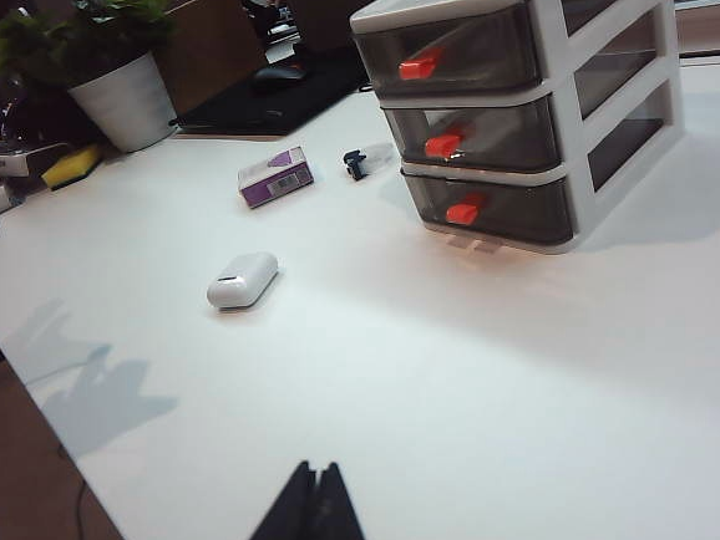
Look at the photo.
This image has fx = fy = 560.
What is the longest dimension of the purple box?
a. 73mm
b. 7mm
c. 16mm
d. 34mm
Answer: a
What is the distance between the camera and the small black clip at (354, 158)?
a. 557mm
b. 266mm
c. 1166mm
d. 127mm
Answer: a
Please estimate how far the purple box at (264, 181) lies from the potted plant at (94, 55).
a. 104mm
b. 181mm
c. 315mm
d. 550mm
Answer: d
